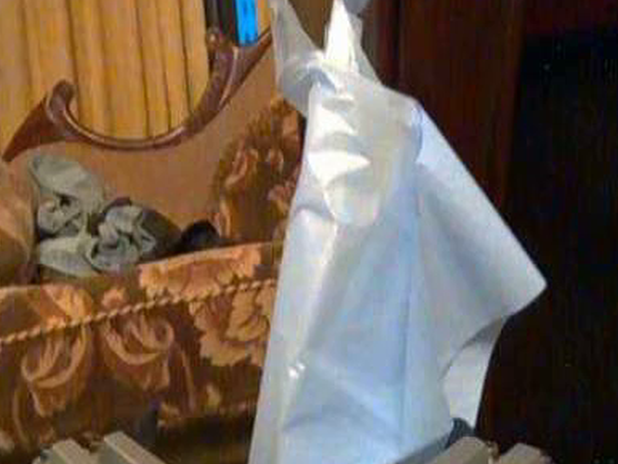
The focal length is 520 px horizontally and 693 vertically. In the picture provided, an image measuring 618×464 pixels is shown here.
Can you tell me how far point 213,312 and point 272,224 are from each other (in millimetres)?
609

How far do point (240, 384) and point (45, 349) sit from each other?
36.1cm

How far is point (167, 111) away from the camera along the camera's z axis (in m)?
2.370

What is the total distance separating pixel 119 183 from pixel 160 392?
1023 mm

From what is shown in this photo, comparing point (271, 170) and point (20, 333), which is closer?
point (20, 333)

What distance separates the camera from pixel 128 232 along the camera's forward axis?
59.94 inches

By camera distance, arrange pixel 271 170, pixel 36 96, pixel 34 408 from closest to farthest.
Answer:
1. pixel 34 408
2. pixel 271 170
3. pixel 36 96

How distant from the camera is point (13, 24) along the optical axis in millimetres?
2281

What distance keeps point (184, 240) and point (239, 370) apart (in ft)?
2.252

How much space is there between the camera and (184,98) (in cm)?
236.9

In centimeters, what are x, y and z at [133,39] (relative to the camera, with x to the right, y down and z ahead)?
(-80.8, -66.6, 233.4)

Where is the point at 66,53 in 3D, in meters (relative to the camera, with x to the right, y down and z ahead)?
(-1.126, -0.622, 2.315)

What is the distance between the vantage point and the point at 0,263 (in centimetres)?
111.9

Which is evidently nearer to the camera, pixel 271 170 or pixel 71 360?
pixel 71 360

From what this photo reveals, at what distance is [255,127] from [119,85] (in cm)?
106.0

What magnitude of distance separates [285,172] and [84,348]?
0.793 meters

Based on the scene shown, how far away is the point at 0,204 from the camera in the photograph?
49.04 inches

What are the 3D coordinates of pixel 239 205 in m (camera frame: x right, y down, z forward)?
(-0.211, -0.058, 1.552)

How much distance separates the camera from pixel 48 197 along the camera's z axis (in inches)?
63.16

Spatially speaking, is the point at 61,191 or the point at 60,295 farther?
the point at 61,191

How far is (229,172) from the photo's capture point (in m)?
1.577

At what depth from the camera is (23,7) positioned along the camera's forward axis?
7.479ft

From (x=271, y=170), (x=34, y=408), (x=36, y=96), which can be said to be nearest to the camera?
(x=34, y=408)
